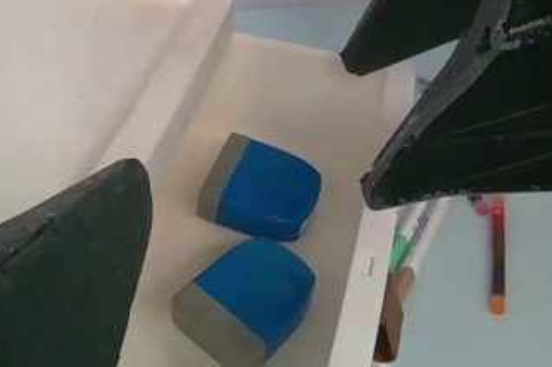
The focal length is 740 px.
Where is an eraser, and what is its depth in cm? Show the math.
Pixel: (261, 188)
Endpoints: (210, 171), (311, 211)
Span in pixels = sqrt((311 - 210)**2 + (211 - 171)**2) = 109 px
Actual span ~ 5.3 cm
Distance from the camera = focal length * actual span / span in pixels = 740 * 5.3 / 109 = 36.0 cm
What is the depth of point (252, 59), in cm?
37.0
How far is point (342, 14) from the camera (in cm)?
78.4
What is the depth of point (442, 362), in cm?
49.0
